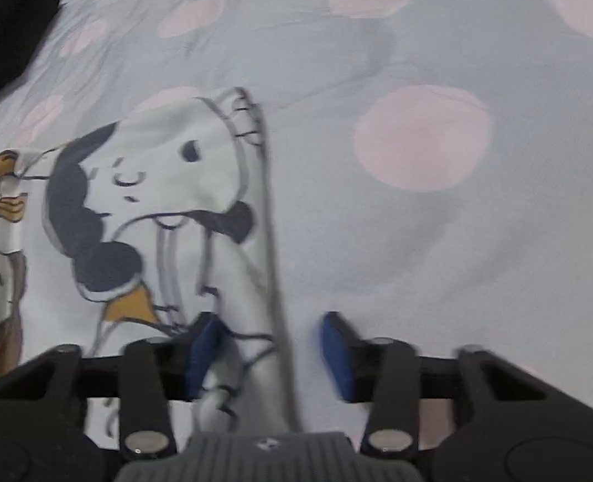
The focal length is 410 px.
1. In three-dimensional space, how far apart are the spot at <263, 6> and the spot at <150, 171>? A rough figure will do. Reply in plain English.
About 0.20 m, straight-line.
2. which one closer to camera, the spot at <329, 15> or the spot at <150, 171>? Reply in plain English.
The spot at <150, 171>, by the look of it.
3. I need to know which of the spot at <263, 6> and the spot at <131, 214> is farther from the camera. Reply in plain English.
The spot at <263, 6>, it's more distant.
4. Distance of the spot at <279, 190> from the lens? A rough figure will do. Reply in plain English.
0.21 m.
5. Find the distance between the spot at <130, 279> and the camera. A rough figure will do. Reply in plain English.
Its depth is about 0.19 m.
6. Can you tell how far the spot at <324, 238> is from the camera? A rough figure will do. Reply in plain English.
The depth is 0.19 m.
